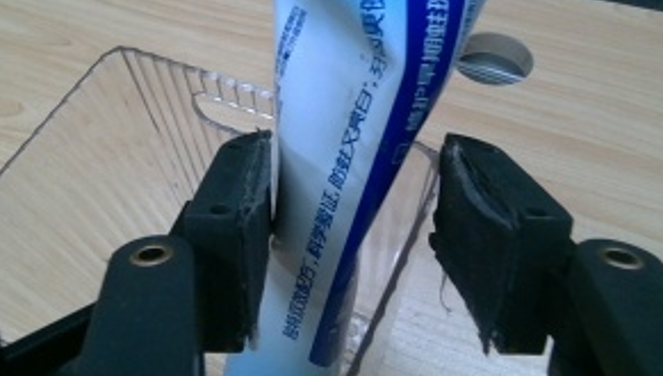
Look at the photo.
(1) How far does the camera sit from the spot at pixel (178,183) in metres?
Solution: The depth is 0.195 m.
(2) The spot at pixel (14,201) is less than 0.071 m from camera, true? Write 1 for yes and 0 for no.
Solution: 0
(3) What's the depth of the spot at pixel (518,249) in this frame in metres?
Solution: 0.074 m.
(4) Am I right that the spot at pixel (390,372) is closer to the camera than the spot at pixel (51,5), or not? Write 1 for yes and 0 for no.
Solution: 1
(5) Measure the straight-line distance from the spot at pixel (463,242) to the spot at pixel (390,372). (Unit: metres)
Solution: Straight line: 0.133 m.
(6) Check whether the distance from the camera to the spot at pixel (463,242) exceeds 0.06 m. Write 1 for yes and 0 for no.
Solution: 1
(7) For this image, determine the depth of the spot at pixel (563,336). (Unit: metres)
Solution: I'd say 0.074 m.
(8) Any idea how far the spot at pixel (563,336) is from the spot at pixel (518,249) in metres?
Solution: About 0.014 m apart.
